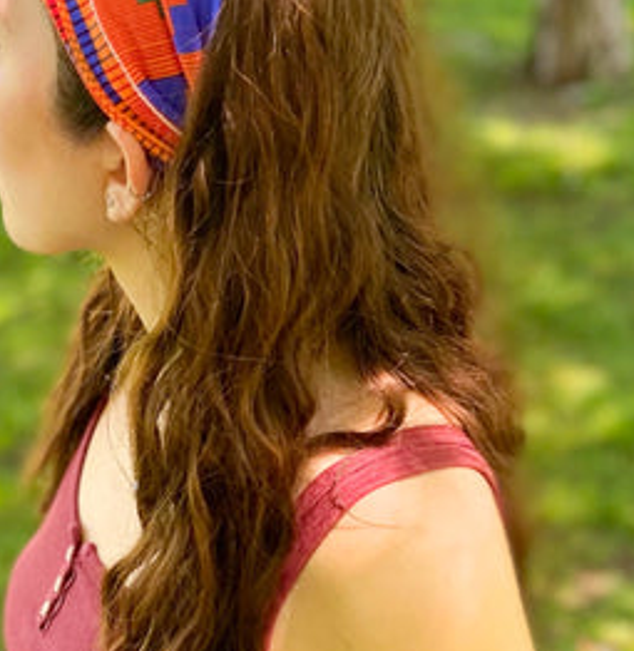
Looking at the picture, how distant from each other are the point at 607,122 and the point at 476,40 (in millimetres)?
1181

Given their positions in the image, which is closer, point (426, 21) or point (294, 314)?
point (294, 314)

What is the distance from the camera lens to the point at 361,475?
4.39 ft

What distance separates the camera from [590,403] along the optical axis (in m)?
4.71

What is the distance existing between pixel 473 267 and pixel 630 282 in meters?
3.69

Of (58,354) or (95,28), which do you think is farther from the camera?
(58,354)

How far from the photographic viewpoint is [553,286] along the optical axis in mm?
5342

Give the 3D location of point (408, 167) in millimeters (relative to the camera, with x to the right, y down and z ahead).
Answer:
(86, -149, 1430)

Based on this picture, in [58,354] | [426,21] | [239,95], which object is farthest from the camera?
[58,354]

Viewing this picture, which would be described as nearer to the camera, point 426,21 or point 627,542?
point 426,21

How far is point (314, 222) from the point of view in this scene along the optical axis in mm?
1337

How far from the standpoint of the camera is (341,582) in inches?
51.4

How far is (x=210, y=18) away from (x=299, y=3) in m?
0.08

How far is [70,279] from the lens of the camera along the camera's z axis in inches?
222

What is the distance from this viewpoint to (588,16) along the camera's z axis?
22.4ft

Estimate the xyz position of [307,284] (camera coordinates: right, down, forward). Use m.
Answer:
(-0.01, -0.04, 1.35)

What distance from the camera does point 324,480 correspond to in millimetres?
1347

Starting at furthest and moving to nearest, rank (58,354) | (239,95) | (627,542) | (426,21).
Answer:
1. (58,354)
2. (627,542)
3. (426,21)
4. (239,95)

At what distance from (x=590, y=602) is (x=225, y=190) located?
285 cm

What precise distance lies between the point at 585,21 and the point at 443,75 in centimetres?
520

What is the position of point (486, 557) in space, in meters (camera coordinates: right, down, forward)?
(0.14, 0.20, 1.32)

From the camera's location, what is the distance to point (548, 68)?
22.9 ft

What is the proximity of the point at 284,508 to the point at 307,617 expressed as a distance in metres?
0.10
